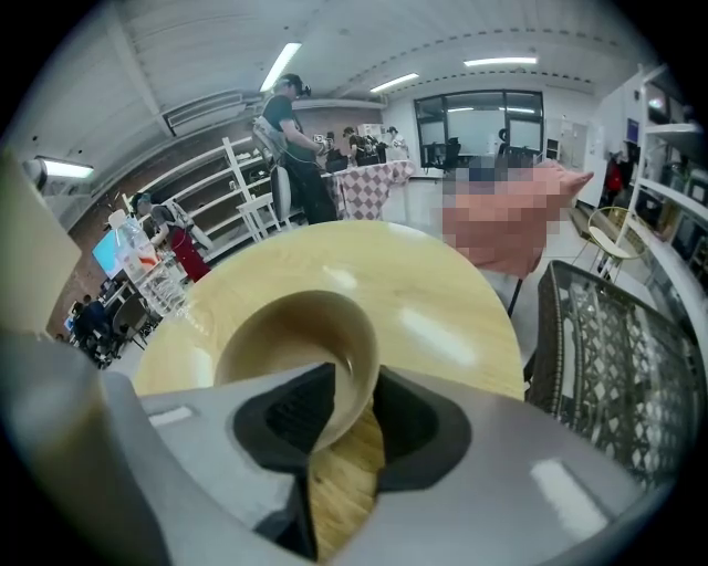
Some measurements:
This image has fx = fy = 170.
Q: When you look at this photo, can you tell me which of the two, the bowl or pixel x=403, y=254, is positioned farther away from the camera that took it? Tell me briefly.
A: When the bowl and pixel x=403, y=254 are compared by camera distance, the farther is pixel x=403, y=254.
